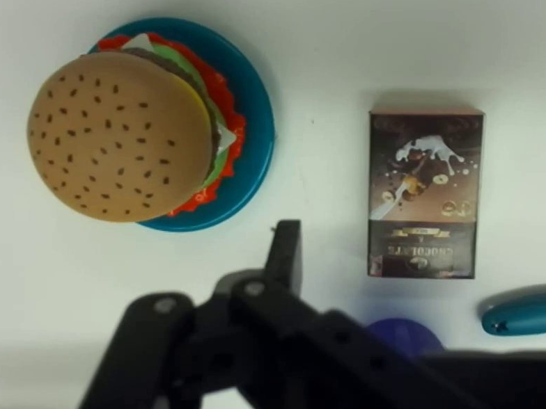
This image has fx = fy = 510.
If a robot told to pick up whichever of the teal handle or the toy burger is on the left grabbed the wrong one, which did it grab?
1) the toy burger
2) the teal handle
-> 2
If sunlight bounced off a mirror at the teal handle and landed on the toy burger, which way in the frame would the reflected light travel, left or right?
1) left
2) right
-> 1
